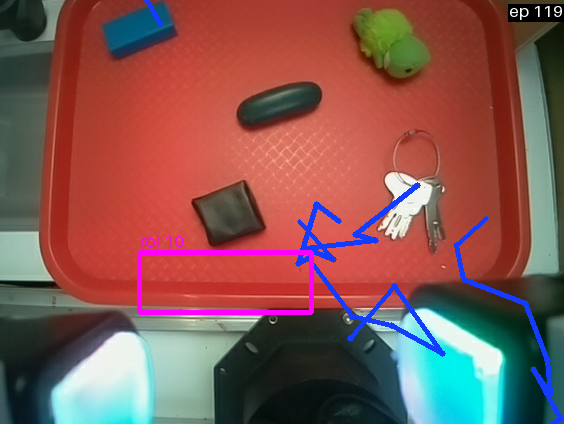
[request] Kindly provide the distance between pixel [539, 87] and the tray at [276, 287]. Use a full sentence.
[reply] The vector from pixel [539, 87] to the tray at [276, 287] has a length of 31.2 centimetres.
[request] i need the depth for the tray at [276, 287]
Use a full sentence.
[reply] From the lens, the tray at [276, 287] is about 28.7 centimetres away.
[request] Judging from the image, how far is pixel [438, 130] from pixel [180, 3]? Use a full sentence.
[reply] Between pixel [438, 130] and pixel [180, 3], the distance is 26.4 centimetres.
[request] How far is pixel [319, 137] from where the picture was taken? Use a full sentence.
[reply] The range from the camera to pixel [319, 137] is 30.5 centimetres.
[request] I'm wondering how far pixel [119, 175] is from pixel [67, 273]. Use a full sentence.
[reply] Pixel [119, 175] lies at a distance from pixel [67, 273] of about 9.3 centimetres.
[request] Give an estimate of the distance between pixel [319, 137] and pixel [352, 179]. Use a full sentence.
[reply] The actual distance between pixel [319, 137] and pixel [352, 179] is close to 4.7 centimetres.
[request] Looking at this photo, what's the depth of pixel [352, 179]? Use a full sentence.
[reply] The range from the camera to pixel [352, 179] is 30.2 centimetres.
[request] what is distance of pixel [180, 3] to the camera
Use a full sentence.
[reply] From the lens, pixel [180, 3] is about 31.3 centimetres away.
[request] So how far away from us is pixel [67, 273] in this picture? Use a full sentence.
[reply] As far as I can tell, pixel [67, 273] is 28.1 centimetres from the camera.
